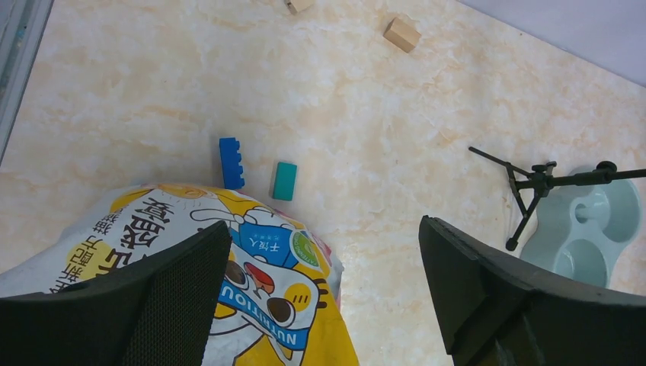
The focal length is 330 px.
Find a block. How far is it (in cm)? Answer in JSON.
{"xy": [402, 34], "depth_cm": 50.6}
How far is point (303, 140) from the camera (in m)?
0.468
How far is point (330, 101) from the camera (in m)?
0.486
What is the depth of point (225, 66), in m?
0.441
